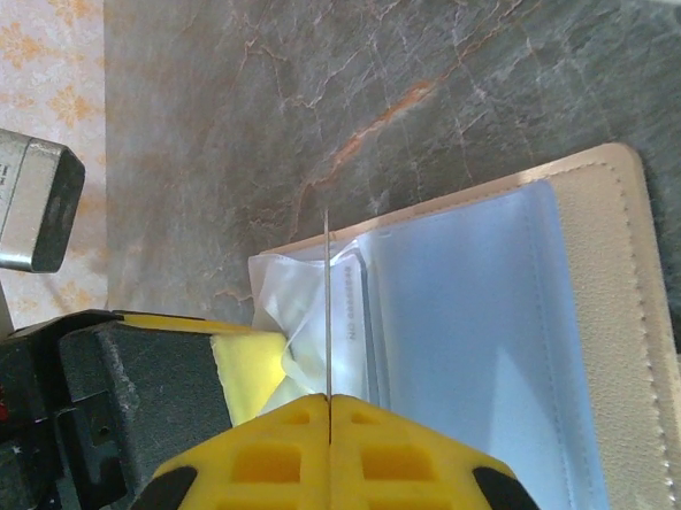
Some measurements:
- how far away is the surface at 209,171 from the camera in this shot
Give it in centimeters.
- That's 27.5 centimeters.
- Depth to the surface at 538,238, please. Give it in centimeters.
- About 10.5 centimeters.
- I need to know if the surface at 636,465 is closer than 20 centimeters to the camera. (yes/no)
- yes
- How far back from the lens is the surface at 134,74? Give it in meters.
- It's 0.436 meters away.
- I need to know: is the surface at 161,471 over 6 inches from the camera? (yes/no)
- no
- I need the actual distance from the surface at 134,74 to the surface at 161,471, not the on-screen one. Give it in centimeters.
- They're about 46.3 centimeters apart.
